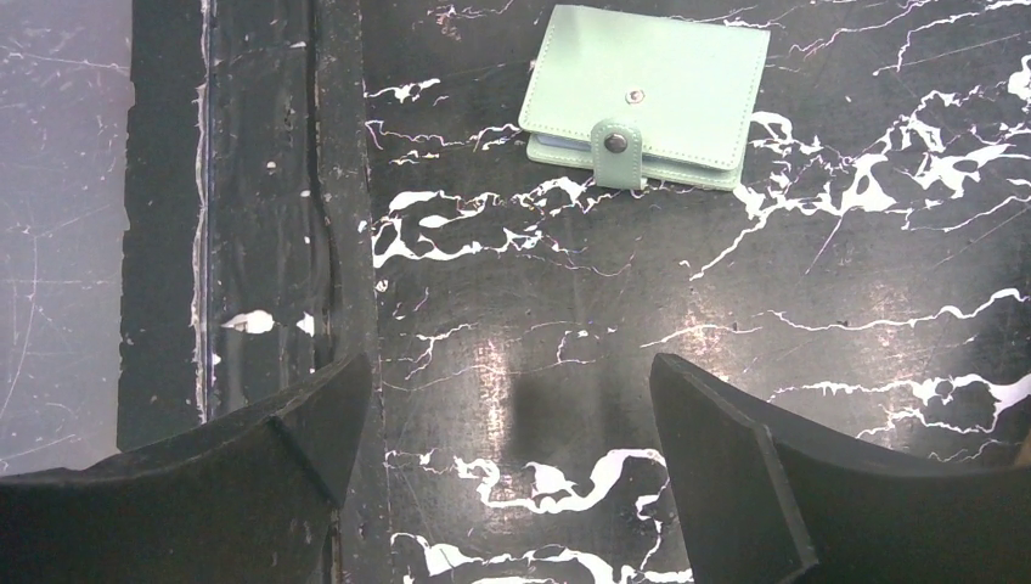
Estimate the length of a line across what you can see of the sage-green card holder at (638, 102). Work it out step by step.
Real size ≈ 10.4 cm
Edges: (528, 87), (750, 117)
Size in pixels = √((750 - 528)² + (117 - 87)²) = 224 px
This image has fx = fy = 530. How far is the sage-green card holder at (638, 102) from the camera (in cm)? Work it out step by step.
Distance = focal length × real size / size in pixels = 530 × 10.4 / 224 = 24.6 cm
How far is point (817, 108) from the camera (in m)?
0.249
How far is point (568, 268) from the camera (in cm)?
25.8
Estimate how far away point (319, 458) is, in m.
0.110
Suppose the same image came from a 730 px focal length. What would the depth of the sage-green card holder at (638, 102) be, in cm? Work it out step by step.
Distance = focal length × real size / size in pixels = 730 × 10.4 / 224 = 33.9 cm
